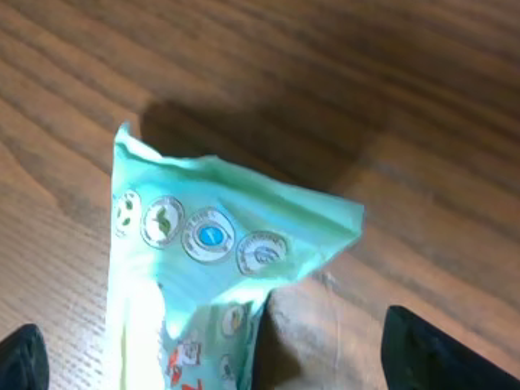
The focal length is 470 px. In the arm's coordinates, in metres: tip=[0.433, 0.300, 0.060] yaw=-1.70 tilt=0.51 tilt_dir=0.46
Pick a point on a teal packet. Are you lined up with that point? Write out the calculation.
Teal packet: pixel (226, 233)
Going straight down, the gripper lands at: (252, 294)
Gap right in the image ≈ -0.002 m
Gap up in the image ≈ 0.023 m
Image right, in the arm's axes = (cos(yaw), sin(yaw)) = (cos(-1.70), sin(-1.70)) = (-0.129, -0.992)
Image up, in the arm's axes = (-sin(yaw), cos(yaw)) = (0.992, -0.129)
Move = gap right × image right + gap up × image up = -0.002 × (-0.129, -0.992) + 0.023 × (0.992, -0.129) = (0.023, -0.001) m
Goal = tip + move = (0.433, 0.300) + (0.023, -0.001) = (0.456, 0.299) m
Length of the move = √(0.023² + (-0.001)²) = 0.023 m
Lined up (within 0.02 m)? 0.023 ≥ 0.02, so no
